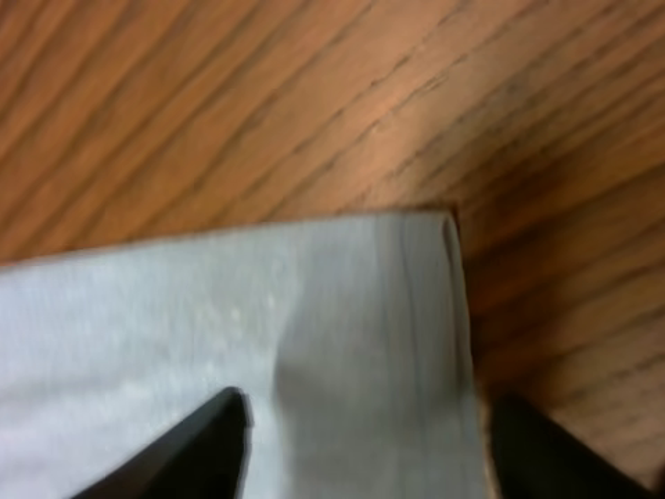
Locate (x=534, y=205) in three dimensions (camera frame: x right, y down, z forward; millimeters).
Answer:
(41, -9, 89)

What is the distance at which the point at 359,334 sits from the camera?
105 mm

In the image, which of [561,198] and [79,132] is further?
[79,132]

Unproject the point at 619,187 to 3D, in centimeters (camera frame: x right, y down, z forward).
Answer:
(5.6, -1.2, 8.3)

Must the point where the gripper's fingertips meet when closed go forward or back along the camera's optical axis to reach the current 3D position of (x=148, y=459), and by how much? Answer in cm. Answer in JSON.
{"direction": "back", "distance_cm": 3.0}

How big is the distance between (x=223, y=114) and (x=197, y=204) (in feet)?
0.07

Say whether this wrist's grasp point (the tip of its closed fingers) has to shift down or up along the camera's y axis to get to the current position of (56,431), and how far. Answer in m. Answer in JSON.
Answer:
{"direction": "down", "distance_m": 0.022}

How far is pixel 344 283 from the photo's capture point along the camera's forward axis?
0.10 m

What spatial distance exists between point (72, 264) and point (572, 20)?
0.14 m

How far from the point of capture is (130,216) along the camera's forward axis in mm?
120

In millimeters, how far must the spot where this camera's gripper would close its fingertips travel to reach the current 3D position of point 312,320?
25

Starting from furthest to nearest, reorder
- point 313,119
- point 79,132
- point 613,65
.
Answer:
point 79,132
point 313,119
point 613,65

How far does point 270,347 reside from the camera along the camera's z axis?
11.4 centimetres

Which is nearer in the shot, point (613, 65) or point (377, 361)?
point (613, 65)

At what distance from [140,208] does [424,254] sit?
73 millimetres

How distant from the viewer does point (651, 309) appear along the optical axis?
0.09 m

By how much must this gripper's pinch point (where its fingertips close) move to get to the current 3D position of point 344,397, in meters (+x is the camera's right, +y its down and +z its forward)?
(-0.004, 0.001, 0.015)

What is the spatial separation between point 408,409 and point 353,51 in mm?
81

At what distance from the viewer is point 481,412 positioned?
9.9 centimetres

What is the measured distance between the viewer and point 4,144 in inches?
5.06

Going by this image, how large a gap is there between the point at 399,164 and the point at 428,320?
3.5 centimetres

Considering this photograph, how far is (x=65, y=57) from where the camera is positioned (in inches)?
4.61

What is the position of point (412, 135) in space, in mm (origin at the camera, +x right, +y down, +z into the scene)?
(17, -24, 94)

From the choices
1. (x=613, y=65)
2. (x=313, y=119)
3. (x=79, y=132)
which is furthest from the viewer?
(x=79, y=132)

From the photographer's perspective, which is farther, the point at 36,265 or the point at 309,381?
the point at 36,265

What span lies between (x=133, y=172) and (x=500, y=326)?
0.317ft

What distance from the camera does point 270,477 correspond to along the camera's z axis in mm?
122
